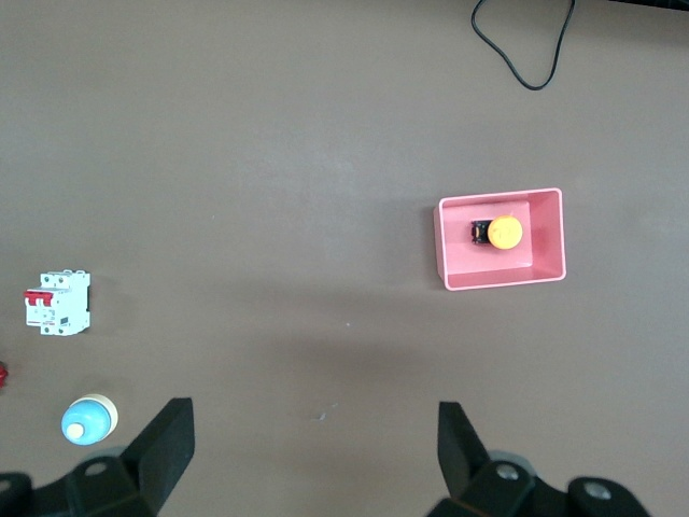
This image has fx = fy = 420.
Query: Before approaching the yellow button, how far must I move horizontally and vertically to be lined up?
A) left 8 in / down 2 in B) right 8 in / down 2 in C) right 8 in / up 2 in D) left 8 in / up 2 in
Result: C
Query: Sideways distance, fingertips to the pink box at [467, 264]?
A) right 7 in B) left 7 in
Result: A
Query: How far ahead of the fingertips is the pink box, measured along the gripper's pointing direction?
A) 147 in B) 16 in C) 70 in D) 33 in
Result: B
